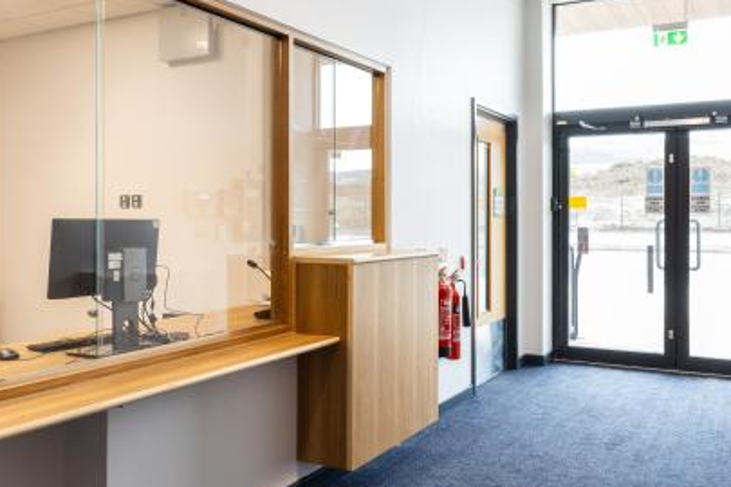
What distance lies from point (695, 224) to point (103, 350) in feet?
16.8

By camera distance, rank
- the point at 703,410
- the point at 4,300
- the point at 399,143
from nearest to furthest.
the point at 4,300 < the point at 399,143 < the point at 703,410

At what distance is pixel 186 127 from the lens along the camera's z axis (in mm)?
3391

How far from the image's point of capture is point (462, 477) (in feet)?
12.3

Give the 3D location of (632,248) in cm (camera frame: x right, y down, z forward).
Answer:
(222, 3, 641)

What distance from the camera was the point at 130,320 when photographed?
8.93 feet

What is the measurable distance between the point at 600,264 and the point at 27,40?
509 cm

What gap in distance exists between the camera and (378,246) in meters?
4.05

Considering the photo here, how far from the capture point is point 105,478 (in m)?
2.37

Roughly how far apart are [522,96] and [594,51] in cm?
76

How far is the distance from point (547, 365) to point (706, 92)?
2564mm

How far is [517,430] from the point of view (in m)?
4.57

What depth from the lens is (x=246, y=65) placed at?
3.23 m

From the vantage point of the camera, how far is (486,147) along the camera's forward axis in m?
5.99

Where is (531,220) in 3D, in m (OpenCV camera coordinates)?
(1.39, -0.20, 6.42)

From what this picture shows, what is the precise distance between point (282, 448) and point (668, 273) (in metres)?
4.16

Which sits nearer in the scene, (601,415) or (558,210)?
(601,415)

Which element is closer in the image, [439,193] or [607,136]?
[439,193]

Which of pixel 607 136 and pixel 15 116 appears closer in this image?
pixel 15 116

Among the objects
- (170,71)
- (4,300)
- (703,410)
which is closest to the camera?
(4,300)

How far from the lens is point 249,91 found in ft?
10.8

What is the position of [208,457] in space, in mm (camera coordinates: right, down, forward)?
(-611, 825, 2858)

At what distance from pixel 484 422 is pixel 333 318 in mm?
1887
